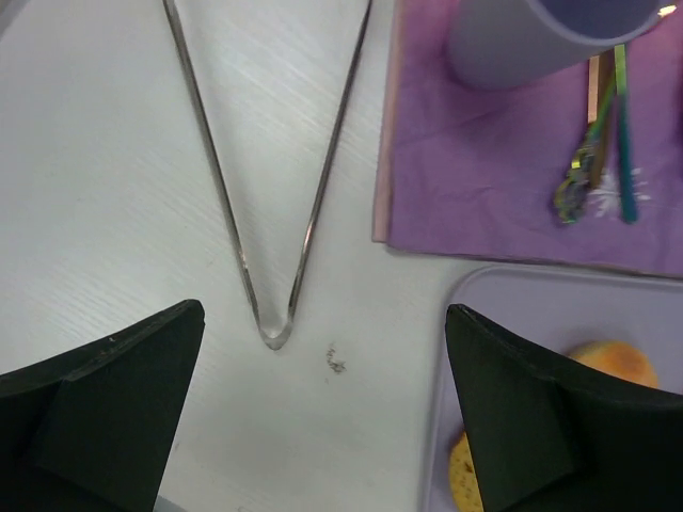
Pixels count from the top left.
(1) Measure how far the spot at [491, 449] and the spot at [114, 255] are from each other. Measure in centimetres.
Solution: 24.3 centimetres
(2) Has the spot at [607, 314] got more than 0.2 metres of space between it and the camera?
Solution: Yes
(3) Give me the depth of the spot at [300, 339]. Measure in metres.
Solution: 0.277 metres
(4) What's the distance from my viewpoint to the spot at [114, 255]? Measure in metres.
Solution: 0.260 metres
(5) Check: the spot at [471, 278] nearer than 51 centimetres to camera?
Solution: Yes
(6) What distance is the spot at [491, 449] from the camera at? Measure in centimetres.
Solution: 10.3 centimetres
